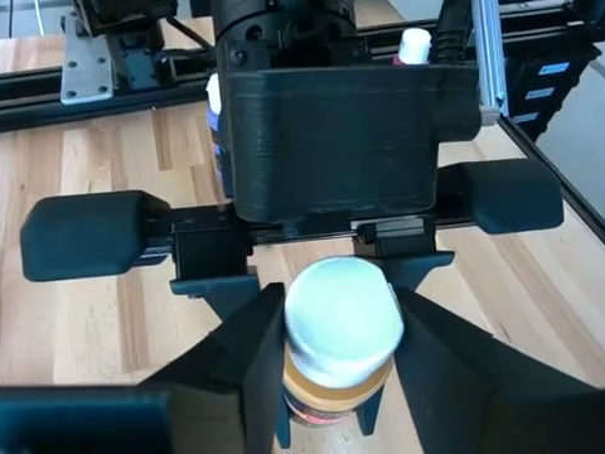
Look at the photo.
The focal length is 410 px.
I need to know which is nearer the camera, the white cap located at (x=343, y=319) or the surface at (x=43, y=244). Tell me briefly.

Looks like the white cap located at (x=343, y=319).

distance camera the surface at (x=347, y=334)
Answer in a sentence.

The depth is 9 cm.

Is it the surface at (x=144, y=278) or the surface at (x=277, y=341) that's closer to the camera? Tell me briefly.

The surface at (x=277, y=341), I think.

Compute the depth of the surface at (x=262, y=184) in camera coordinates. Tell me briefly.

Looks like 9 cm.

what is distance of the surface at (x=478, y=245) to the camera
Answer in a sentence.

Its depth is about 35 cm.

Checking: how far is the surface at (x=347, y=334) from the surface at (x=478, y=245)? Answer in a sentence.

I get 30 cm.

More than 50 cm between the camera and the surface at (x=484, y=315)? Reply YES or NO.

NO

